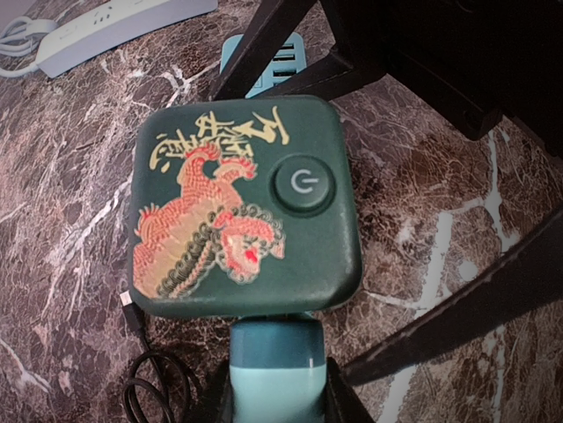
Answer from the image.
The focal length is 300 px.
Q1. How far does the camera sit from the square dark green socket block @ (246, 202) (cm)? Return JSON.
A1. {"value_cm": 6.8}

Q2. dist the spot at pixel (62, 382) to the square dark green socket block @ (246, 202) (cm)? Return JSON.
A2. {"value_cm": 18.3}

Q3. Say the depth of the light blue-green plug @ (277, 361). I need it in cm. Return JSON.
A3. {"value_cm": 7.2}

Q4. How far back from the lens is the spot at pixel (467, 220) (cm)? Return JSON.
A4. {"value_cm": 15.2}

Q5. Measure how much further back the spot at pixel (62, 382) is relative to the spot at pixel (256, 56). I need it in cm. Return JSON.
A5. {"value_cm": 5.3}

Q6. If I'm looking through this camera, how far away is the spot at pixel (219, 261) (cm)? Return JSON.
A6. {"value_cm": 6.4}

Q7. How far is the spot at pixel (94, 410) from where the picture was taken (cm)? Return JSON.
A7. {"value_cm": 13.3}

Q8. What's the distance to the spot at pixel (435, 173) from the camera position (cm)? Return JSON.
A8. {"value_cm": 16.2}

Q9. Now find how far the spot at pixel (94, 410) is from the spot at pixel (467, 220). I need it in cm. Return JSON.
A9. {"value_cm": 25.1}

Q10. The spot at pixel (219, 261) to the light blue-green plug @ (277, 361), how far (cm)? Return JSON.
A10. {"value_cm": 3.2}

